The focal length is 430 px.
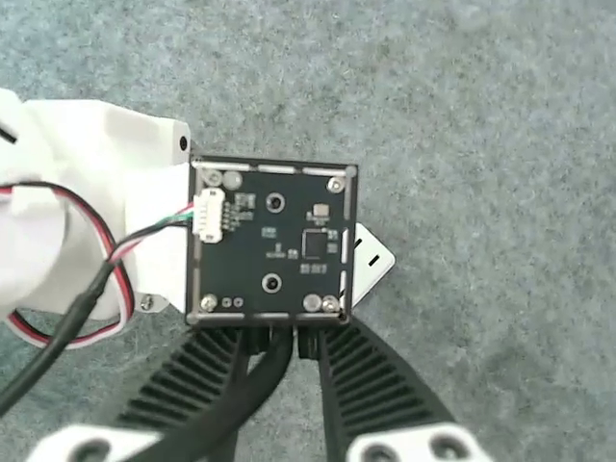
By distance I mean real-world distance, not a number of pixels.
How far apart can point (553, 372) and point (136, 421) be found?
22.9 centimetres

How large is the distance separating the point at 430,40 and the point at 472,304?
0.158 m

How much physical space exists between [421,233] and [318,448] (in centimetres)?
12.5

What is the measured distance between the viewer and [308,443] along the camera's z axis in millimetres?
220

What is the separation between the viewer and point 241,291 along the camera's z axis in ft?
0.330

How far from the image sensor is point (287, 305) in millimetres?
103

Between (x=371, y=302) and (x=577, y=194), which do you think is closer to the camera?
(x=371, y=302)

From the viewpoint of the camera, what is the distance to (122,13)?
0.249 meters

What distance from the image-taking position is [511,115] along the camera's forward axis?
0.261m

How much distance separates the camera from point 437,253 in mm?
242

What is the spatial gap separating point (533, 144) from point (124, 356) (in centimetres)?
25.6

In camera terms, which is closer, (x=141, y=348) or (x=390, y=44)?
(x=141, y=348)

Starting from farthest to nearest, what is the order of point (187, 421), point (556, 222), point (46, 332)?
1. point (556, 222)
2. point (46, 332)
3. point (187, 421)

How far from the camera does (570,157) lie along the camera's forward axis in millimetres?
259

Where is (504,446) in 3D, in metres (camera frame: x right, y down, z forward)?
(0.098, 0.113, 0.228)

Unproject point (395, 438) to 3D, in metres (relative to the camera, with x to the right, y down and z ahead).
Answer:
(0.013, 0.035, 0.074)

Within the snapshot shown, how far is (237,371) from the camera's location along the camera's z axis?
96mm

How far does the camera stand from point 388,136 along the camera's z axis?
0.823ft

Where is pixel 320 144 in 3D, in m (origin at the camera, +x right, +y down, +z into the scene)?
(0.002, -0.049, 0.246)

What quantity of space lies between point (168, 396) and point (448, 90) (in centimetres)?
23.4

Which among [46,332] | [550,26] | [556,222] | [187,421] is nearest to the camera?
[187,421]

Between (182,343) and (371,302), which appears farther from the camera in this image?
(371,302)

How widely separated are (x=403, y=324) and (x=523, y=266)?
0.077m
